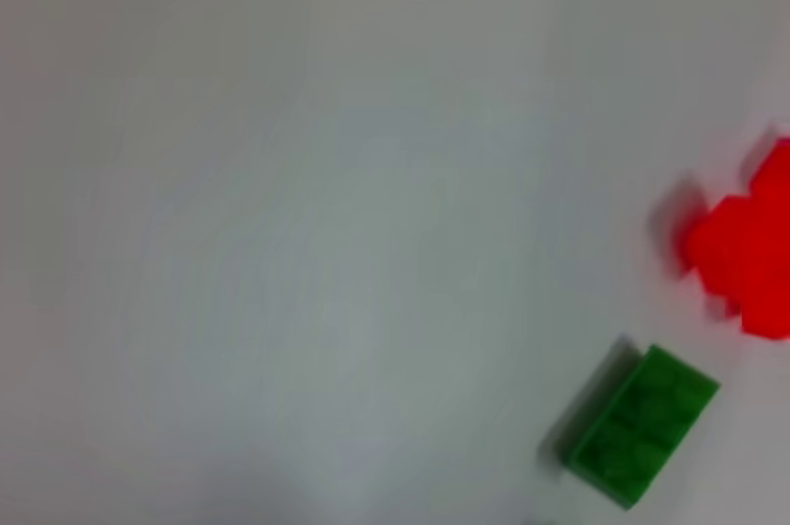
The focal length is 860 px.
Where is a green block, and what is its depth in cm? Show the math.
Pixel: (640, 428)
Opposite edges: (596, 486), (685, 364)
Apparent size = √((685 − 596)² + (486 − 364)²) = 151 px
True size ≈ 3.2 cm
Distance = focal length × true size / apparent size = 860 × 3.2 / 151 = 18.2 cm
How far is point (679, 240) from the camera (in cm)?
18.7
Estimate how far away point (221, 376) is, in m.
0.133
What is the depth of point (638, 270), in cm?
18.2
